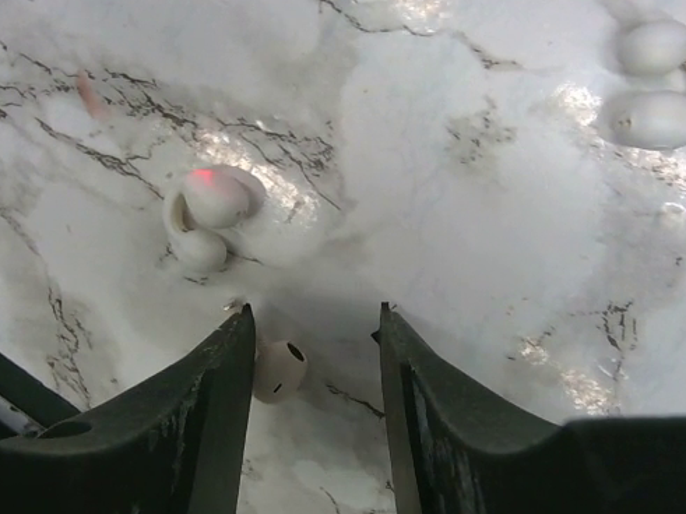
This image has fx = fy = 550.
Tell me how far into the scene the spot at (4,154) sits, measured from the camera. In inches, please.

6.3

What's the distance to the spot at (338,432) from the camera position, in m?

0.164

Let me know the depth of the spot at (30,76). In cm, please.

15.3

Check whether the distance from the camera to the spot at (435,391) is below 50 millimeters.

no

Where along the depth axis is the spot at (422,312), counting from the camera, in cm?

15.0

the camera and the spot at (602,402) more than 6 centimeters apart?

yes

